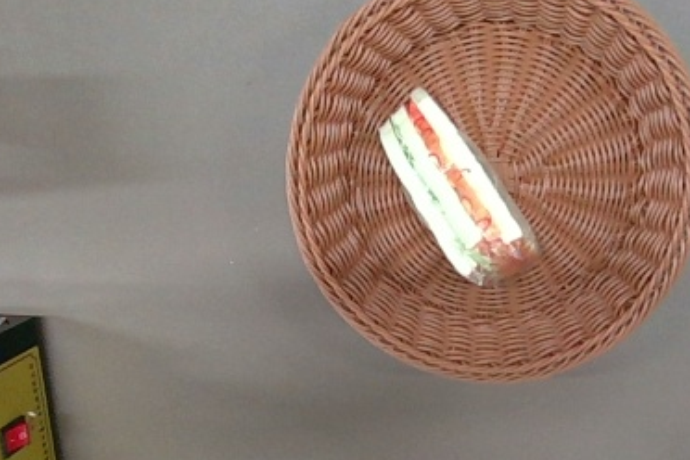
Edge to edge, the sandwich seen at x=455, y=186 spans 5 centimetres.
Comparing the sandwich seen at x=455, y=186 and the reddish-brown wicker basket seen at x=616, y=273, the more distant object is the reddish-brown wicker basket.
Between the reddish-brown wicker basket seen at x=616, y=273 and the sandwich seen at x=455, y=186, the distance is 16 centimetres.
